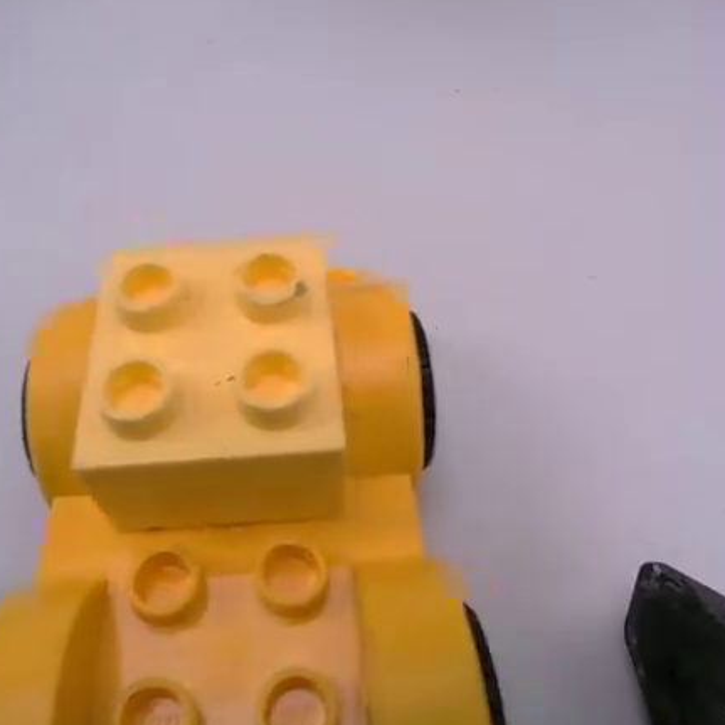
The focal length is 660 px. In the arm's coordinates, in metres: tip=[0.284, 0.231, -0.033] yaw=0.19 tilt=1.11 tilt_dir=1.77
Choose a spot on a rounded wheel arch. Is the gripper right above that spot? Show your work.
Rounded wheel arch: pixel (22, 677)
Going straight down, the gripper lands at: (308, 606)
Gap right in the image ~ -0.030 m
Gap up in the image ~ -0.014 m
Image right, in the arm's axes = (cos(yaw), sin(yaw)) = (cos(0.19), sin(0.19)) = (0.982, 0.189)
Image up, in the arm's axes = (-sin(yaw), cos(yaw)) = (-0.189, 0.982)
Move = gap right * image right + gap up * image up = -0.030 * (0.982, 0.189) + (-0.014) * (-0.189, 0.982) = (-0.027, -0.019) m
Goal = tip + move = (0.284, 0.231) + (-0.027, -0.019) = (0.257, 0.212) m
Distance to move = sqrt((-0.027)**2 + (-0.019)**2) = 0.033 m
Lined up (within 0.02 m)? 0.033 >= 0.02, so no
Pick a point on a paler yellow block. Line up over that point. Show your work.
Paler yellow block: pixel (207, 375)
Going straight down, the gripper lands at: (308, 606)
Gap right in the image ~ -0.012 m
Gap up in the image ~ 0.019 m
Image right, in the arm's axes = (cos(yaw), sin(yaw)) = (cos(0.19), sin(0.19)) = (0.982, 0.189)
Image up, in the arm's axes = (-sin(yaw), cos(yaw)) = (-0.189, 0.982)
Move = gap right * image right + gap up * image up = -0.012 * (0.982, 0.189) + 0.019 * (-0.189, 0.982) = (-0.015, 0.016) m
Goal = tip + move = (0.284, 0.231) + (-0.015, 0.016) = (0.269, 0.247) m
Distance to move = sqrt((-0.015)**2 + 0.016**2) = 0.022 m
Lined up already (within 0.02 m)? 0.022 >= 0.02, so no
